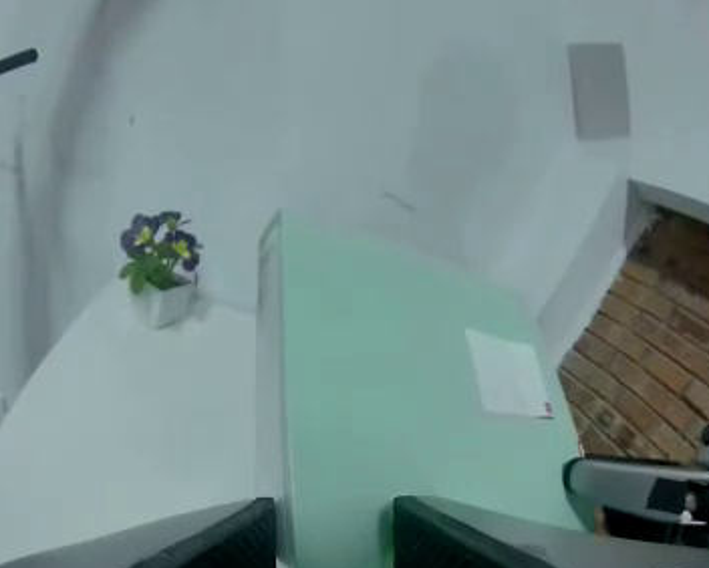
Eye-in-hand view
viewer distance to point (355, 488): 10 cm.
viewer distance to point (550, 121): 65 cm.
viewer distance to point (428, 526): 8 cm.
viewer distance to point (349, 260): 16 cm.
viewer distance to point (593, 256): 63 cm.
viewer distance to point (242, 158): 47 cm.
